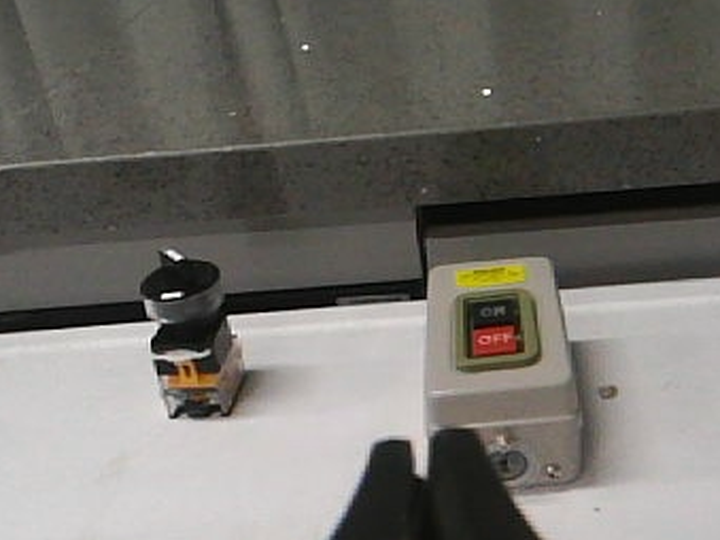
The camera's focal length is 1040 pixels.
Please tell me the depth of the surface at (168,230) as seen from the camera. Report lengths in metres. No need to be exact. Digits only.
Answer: 0.54
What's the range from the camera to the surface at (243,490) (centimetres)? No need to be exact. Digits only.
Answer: 44
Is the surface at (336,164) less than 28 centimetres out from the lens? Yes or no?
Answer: no
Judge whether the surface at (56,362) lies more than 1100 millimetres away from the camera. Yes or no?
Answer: no
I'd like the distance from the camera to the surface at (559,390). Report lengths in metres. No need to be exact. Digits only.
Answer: 0.38
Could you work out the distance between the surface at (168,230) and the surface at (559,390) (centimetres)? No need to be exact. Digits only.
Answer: 24
